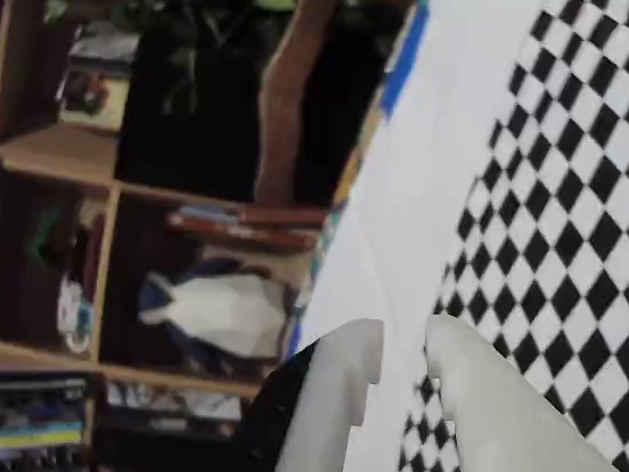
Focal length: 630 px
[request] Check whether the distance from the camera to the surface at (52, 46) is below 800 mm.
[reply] no
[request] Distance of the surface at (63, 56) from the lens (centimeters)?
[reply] Estimated at 146.3 cm.
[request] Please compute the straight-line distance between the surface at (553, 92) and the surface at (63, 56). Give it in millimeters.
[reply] The distance is about 1449 mm.
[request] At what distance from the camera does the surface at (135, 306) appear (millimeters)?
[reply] It's 1498 mm away.
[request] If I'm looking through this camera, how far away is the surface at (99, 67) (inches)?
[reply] It's 49.8 in away.
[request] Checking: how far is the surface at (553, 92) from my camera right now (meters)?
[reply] Depth: 0.334 m.
